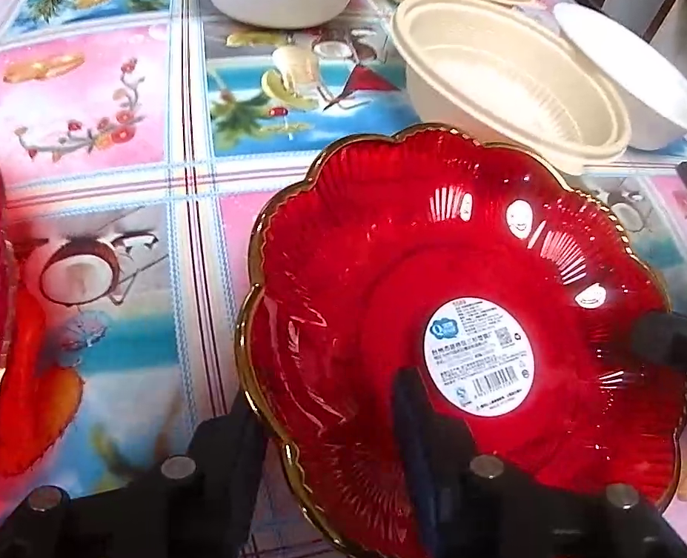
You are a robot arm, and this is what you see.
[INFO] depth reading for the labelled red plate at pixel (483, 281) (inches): 6.7
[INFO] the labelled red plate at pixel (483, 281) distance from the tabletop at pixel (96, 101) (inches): 8.1
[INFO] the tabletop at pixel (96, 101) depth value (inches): 7.8
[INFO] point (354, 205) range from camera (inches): 6.2
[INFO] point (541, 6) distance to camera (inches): 16.0
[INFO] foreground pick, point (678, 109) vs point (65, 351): point (65, 351)
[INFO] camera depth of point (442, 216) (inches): 6.9
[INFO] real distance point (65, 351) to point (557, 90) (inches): 12.0
